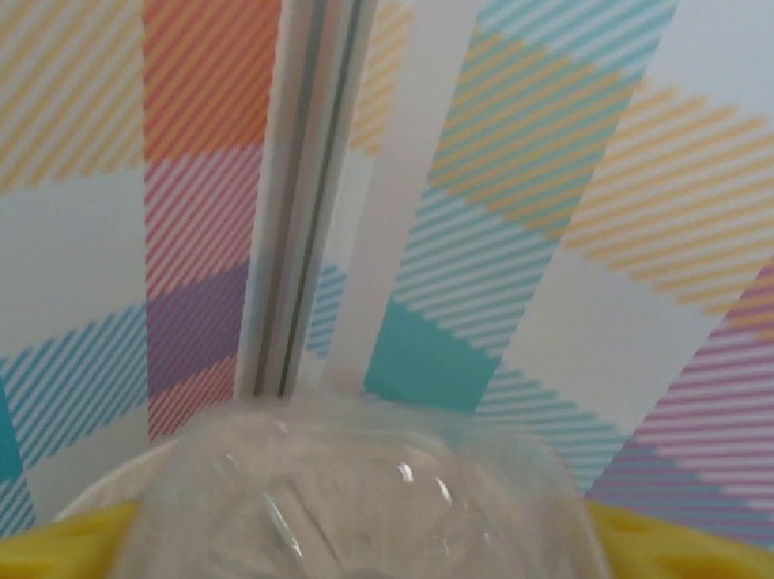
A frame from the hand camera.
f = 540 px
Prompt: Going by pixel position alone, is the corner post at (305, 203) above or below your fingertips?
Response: Above

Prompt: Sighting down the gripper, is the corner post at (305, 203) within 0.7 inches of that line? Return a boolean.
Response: False

